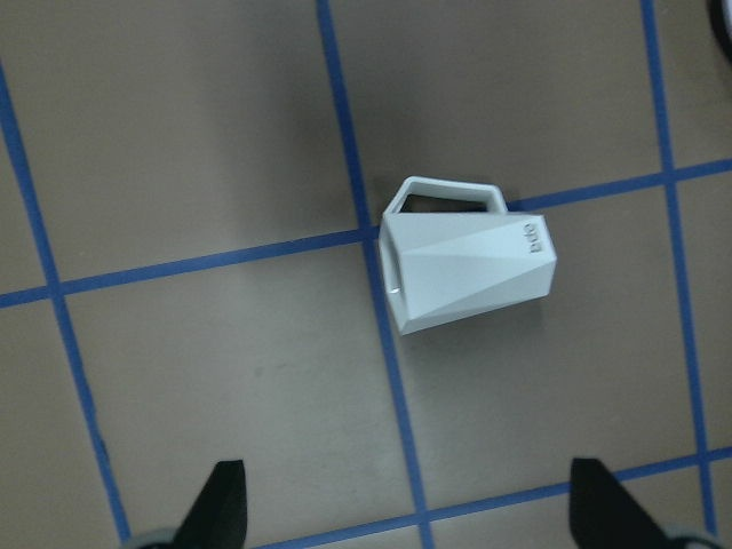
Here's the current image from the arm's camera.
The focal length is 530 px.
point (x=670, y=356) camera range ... 43.6 centimetres.
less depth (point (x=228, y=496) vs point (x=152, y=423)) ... Point (x=228, y=496).
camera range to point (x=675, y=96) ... 40.9 centimetres.
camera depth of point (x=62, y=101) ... 38.2 centimetres.
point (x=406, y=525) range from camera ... 44.2 centimetres.
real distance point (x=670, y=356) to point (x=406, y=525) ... 26.0 centimetres.
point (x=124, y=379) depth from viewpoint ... 41.1 centimetres.
